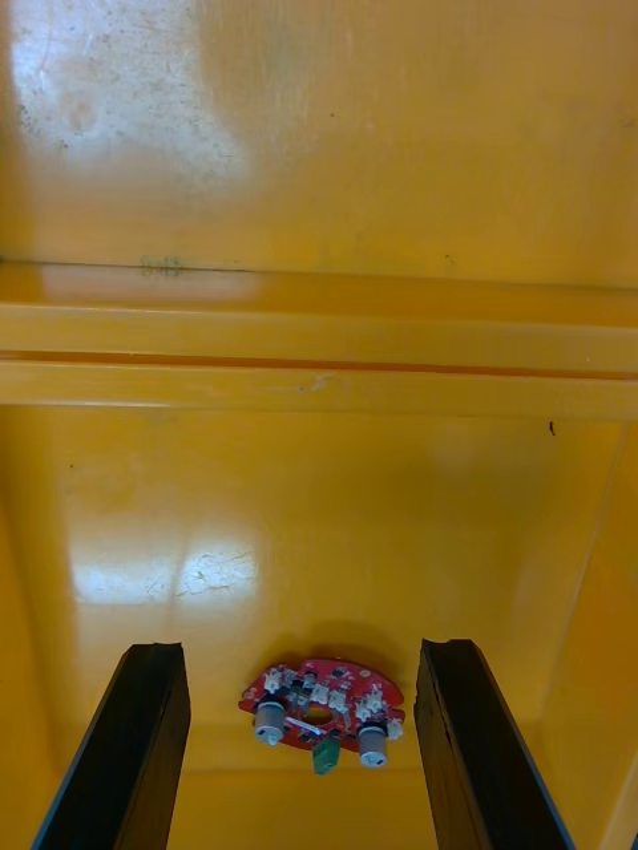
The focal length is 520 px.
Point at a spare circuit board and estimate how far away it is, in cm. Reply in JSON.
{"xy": [323, 697], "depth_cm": 29.2}
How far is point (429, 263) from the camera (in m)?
0.221
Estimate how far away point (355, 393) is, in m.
0.173
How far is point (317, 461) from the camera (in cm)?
25.3
